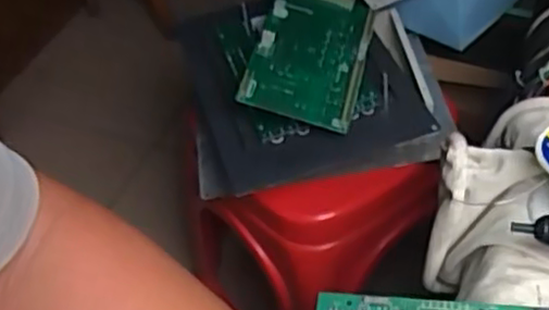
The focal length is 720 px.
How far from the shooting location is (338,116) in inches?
29.05

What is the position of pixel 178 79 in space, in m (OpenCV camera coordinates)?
(-0.208, -0.165, 1.600)

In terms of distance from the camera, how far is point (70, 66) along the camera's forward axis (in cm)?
170.9

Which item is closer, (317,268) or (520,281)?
(520,281)

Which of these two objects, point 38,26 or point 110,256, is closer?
point 110,256

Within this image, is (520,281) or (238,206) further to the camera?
(238,206)

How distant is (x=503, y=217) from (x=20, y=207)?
0.33 m

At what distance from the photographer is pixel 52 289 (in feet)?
1.20

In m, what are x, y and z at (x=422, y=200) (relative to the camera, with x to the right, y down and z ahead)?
(0.176, 0.054, 0.854)

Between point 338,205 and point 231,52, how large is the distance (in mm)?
220

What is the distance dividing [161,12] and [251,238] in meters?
0.91

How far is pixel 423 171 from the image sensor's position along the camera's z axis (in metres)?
0.82

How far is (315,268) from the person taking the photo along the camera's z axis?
833mm

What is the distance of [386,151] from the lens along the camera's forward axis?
80.2cm

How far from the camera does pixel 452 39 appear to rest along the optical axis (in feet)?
2.92

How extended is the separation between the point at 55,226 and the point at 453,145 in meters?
0.30

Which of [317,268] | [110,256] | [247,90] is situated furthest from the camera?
[317,268]

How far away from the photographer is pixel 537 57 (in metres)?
0.65

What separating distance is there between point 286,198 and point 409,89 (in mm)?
181

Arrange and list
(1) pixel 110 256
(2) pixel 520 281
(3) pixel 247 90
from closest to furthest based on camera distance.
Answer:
1. (1) pixel 110 256
2. (2) pixel 520 281
3. (3) pixel 247 90

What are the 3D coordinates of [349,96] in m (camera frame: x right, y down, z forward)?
(0.079, -0.062, 0.759)

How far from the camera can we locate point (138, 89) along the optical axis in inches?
64.76

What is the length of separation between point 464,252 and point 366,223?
10.65 inches
